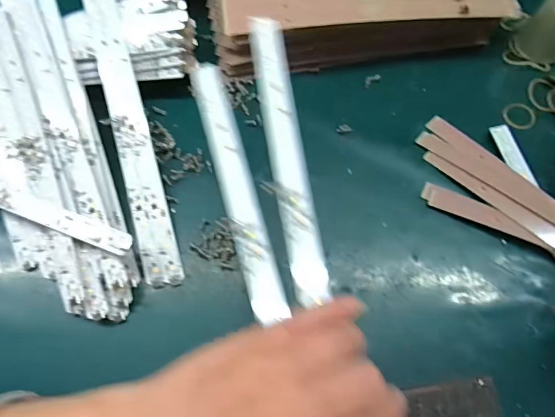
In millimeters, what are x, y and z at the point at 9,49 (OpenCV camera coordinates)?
(-247, -146, 369)

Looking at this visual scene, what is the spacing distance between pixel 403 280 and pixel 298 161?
159mm

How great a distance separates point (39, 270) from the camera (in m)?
0.351

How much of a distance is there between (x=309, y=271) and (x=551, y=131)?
1.057 feet

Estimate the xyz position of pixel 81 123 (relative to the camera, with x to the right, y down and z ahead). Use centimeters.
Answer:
(-17.5, -7.6, 36.2)

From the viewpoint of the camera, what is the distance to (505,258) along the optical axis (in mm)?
373

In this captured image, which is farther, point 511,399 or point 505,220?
point 505,220

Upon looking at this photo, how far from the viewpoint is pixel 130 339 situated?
0.339m

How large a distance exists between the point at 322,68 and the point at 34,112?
0.916 ft

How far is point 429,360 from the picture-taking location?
336 mm

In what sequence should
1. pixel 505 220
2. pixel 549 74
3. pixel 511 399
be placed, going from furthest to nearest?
pixel 549 74 → pixel 505 220 → pixel 511 399

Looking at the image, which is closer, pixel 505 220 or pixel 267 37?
pixel 267 37

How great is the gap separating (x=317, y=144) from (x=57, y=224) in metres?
0.240

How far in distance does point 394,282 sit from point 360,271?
0.030 m

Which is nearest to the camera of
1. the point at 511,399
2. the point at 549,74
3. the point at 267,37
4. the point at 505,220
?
the point at 267,37

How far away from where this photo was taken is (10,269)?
35.0 cm

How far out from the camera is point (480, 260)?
1.215 ft

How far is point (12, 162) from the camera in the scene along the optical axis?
14.27 inches

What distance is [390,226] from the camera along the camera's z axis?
378 mm

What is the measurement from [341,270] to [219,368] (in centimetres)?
17.8

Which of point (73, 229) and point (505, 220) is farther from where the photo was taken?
point (505, 220)

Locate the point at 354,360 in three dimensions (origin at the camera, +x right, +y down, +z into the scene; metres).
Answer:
(0.037, 0.073, 0.206)

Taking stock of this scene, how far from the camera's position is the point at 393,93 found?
0.428m
